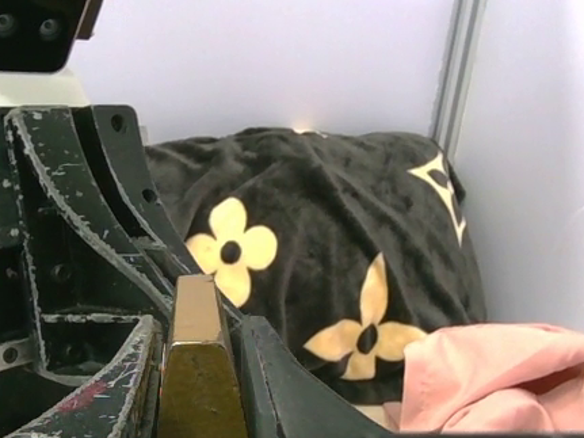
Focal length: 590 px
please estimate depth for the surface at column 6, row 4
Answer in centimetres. approx. 20.3 cm
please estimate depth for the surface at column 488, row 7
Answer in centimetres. approx. 83.7 cm
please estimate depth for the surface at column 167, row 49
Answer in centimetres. approx. 73.6 cm
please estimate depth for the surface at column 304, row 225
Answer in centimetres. approx. 64.2 cm
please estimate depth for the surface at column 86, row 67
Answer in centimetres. approx. 71.3 cm
